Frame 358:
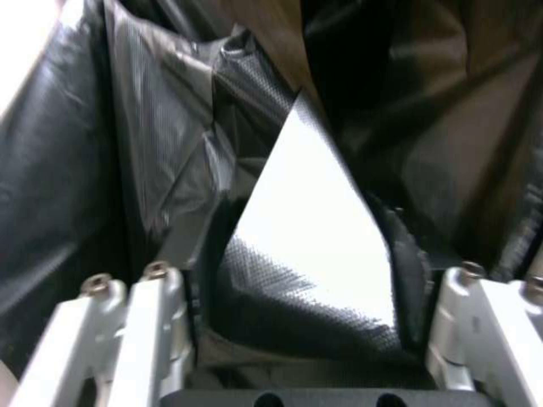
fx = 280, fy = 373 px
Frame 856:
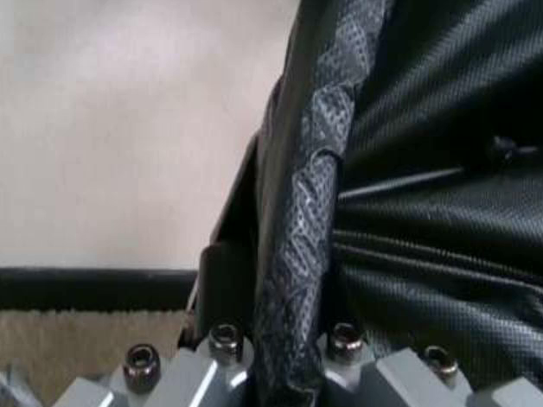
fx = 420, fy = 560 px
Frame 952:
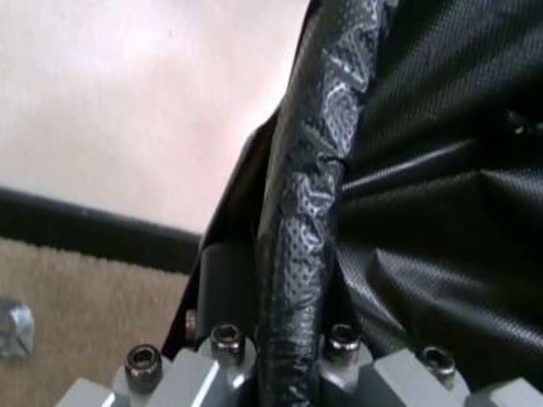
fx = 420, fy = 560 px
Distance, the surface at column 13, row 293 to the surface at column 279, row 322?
40.7 cm.
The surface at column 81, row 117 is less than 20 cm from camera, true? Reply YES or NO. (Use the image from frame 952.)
NO.
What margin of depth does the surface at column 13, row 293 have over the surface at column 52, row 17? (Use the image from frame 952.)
6.1 cm.
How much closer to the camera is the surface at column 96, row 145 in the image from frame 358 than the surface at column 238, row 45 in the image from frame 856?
20.6 cm.
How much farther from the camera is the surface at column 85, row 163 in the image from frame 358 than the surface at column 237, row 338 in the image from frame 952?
5.8 cm.
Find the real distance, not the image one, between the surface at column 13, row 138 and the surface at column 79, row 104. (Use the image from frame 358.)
3.4 cm.
